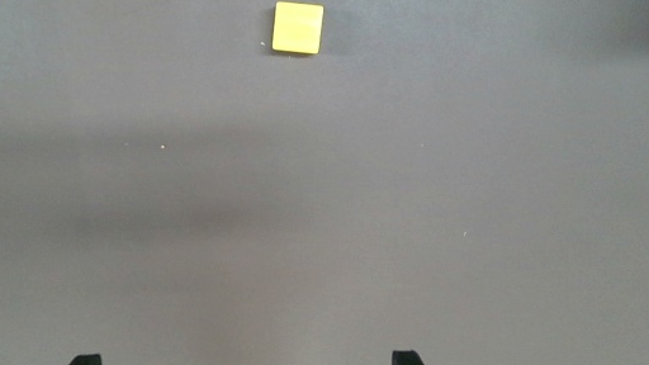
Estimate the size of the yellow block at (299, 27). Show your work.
True size ≈ 5.1 cm
Endpoints: (273, 25), (321, 30)
Size in the image = √((321 − 273)² + (30 − 25)²) = 48 px
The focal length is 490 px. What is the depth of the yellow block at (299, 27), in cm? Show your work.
Depth = focal length × true size ÷ size in the image = 490 × 5.1 ÷ 48 = 52.1 cm
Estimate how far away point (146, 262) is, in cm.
64.0
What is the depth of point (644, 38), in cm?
54.7
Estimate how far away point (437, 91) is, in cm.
57.1
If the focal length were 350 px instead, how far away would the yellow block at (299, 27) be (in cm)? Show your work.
Depth = focal length × true size ÷ size in the image = 350 × 5.1 ÷ 48 = 37.2 cm
